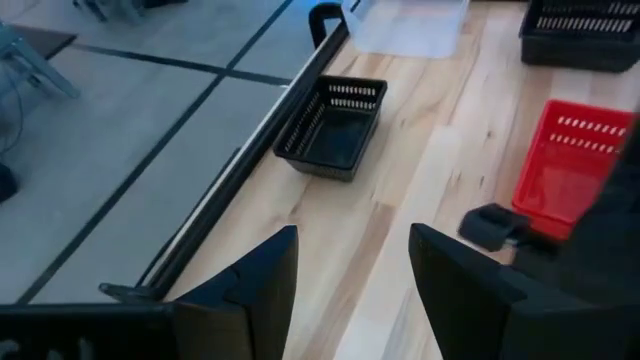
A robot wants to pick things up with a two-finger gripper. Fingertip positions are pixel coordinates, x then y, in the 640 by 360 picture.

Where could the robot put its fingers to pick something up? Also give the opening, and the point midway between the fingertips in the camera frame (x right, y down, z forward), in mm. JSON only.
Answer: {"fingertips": [[354, 147], [378, 155]], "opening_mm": 37, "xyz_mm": [58, -43, 436]}

